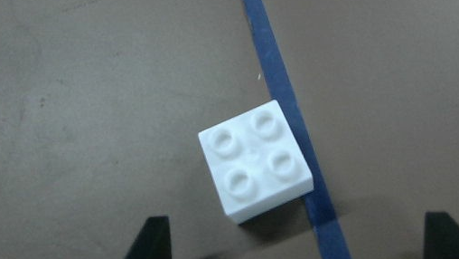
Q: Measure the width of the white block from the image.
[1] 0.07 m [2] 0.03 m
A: 2
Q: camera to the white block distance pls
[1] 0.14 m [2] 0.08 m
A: 1
